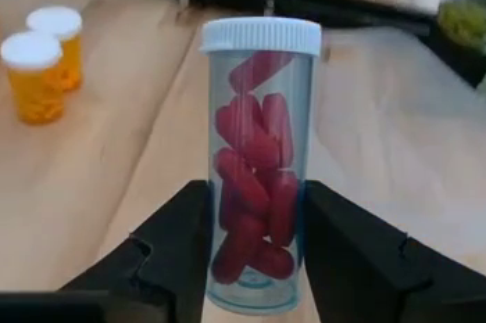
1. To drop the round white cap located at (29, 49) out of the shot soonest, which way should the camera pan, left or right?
Right
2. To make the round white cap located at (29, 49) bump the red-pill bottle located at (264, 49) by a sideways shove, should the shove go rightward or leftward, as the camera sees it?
Rightward
